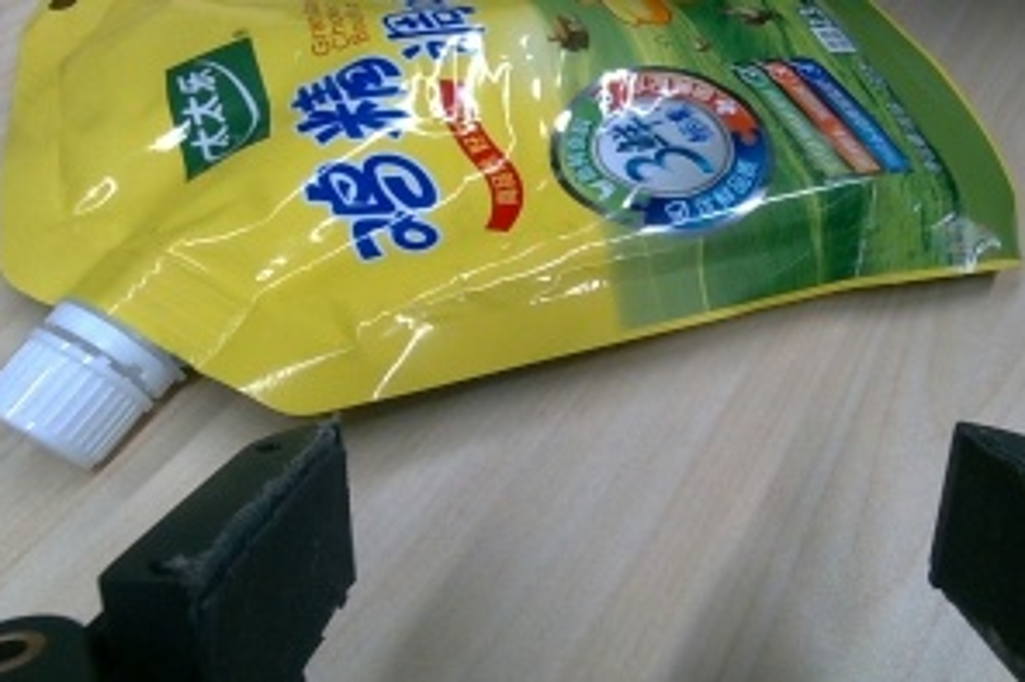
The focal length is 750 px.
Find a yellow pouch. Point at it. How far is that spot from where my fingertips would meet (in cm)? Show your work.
Where the fingertips would meet: pixel (642, 465), depth: about 11.4 cm
Yellow pouch: pixel (375, 199), depth: about 13.6 cm
Forward = object depth - fingertip depth = 13.6 - 11.4 = 2.2 cm
Right of the fingertips: about -4.6 cm
Down from the fingertips: about -4.7 cm
Straight-line distance = sqrt(forward^2 + right^2 + down^2) = sqrt(2.2^2 + (-4.6)^2 + (-4.7)^2) = 6.9 cm
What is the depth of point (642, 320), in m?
0.141
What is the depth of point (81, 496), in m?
0.128
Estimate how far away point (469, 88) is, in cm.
14.7
